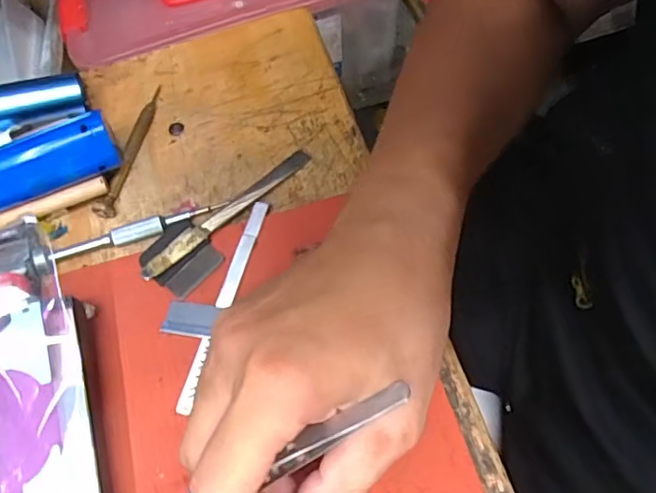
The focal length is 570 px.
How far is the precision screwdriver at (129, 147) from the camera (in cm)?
37.7
